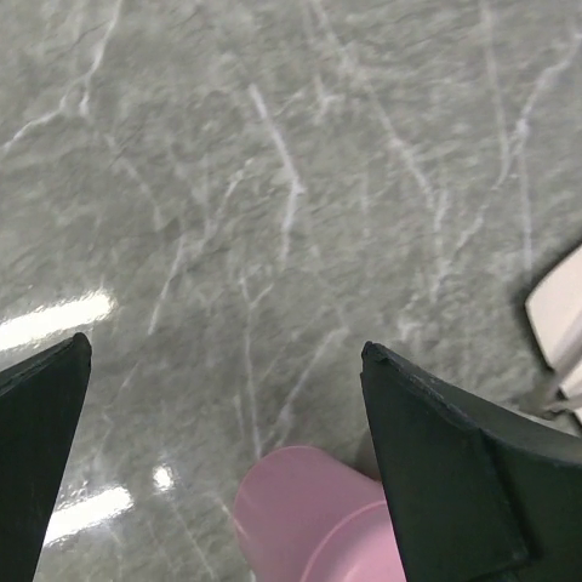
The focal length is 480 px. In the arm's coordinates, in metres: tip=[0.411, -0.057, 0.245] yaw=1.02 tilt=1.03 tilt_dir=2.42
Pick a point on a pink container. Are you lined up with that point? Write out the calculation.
Pink container: pixel (311, 518)
Going straight down, the gripper lands at: (158, 351)
Error right in the image ≈ 0.078 m
Error up in the image ≈ -0.094 m
Image right, in the arm's axes = (cos(yaw), sin(yaw)) = (cos(1.02), sin(1.02)) = (0.523, 0.852)
Image up, in the arm's axes = (-sin(yaw), cos(yaw)) = (-0.852, 0.523)
Move = error right × image right + error up × image up = 0.078 × (0.523, 0.852) + (-0.094) × (-0.852, 0.523) = (0.121, 0.017) m
New position = tip + move = (0.411, -0.057) + (0.121, 0.017) = (0.532, -0.040) m
Length of the move = √(0.121² + 0.017²) = 0.122 m
Lined up (within 0.02 m)? 0.122 ≥ 0.02, so no
